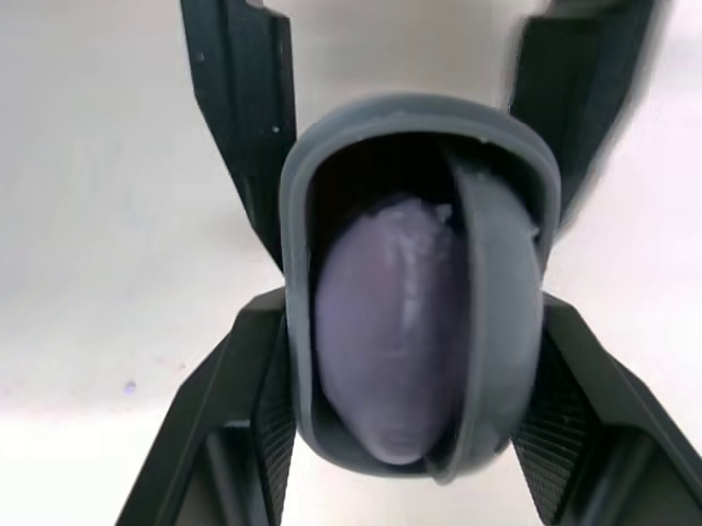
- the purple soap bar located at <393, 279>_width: 1 in.
